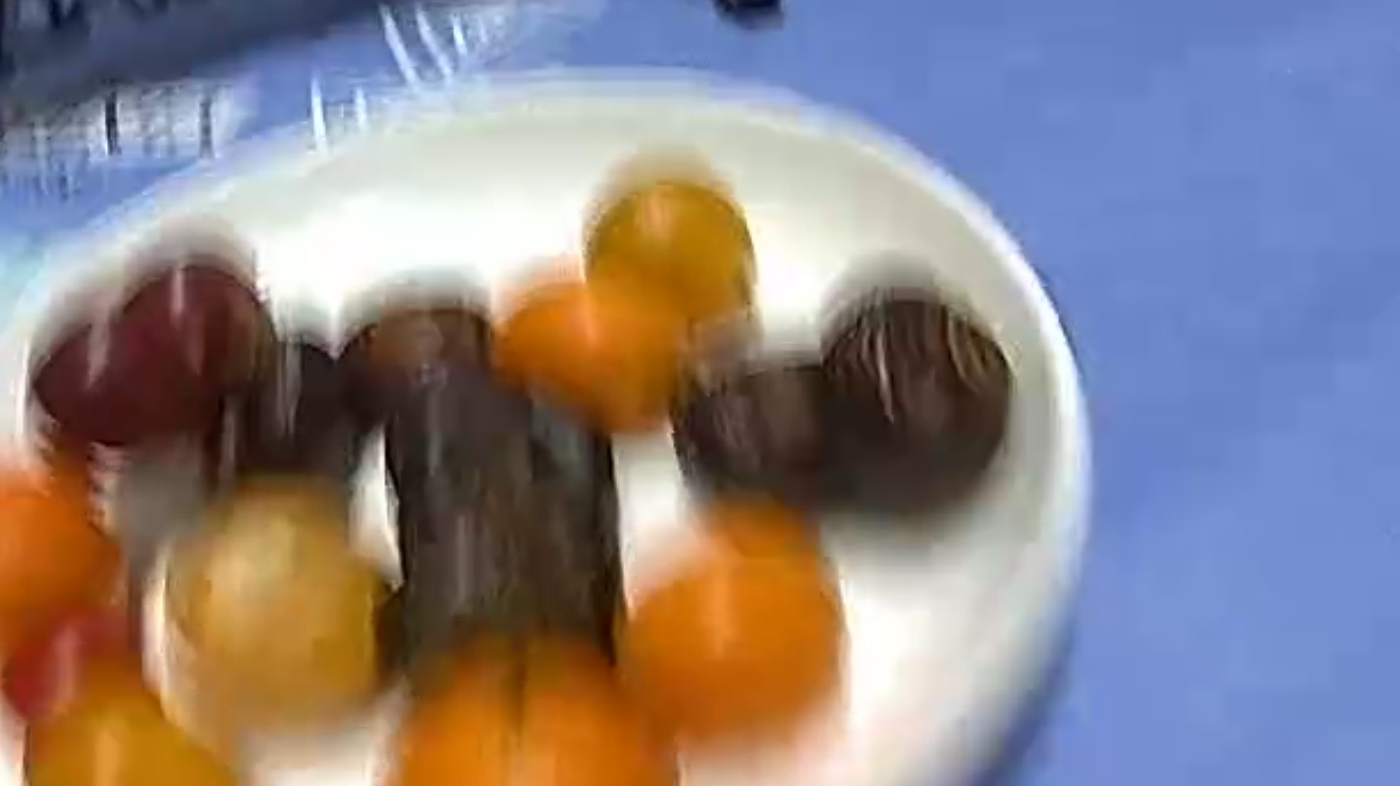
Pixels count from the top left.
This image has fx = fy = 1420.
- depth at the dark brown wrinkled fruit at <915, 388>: 0.243m
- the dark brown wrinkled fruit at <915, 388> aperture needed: 0.033m
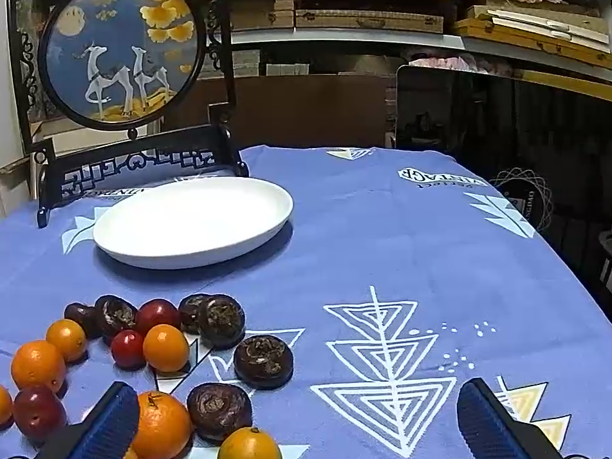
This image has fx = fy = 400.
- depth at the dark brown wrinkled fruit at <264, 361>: 0.275m
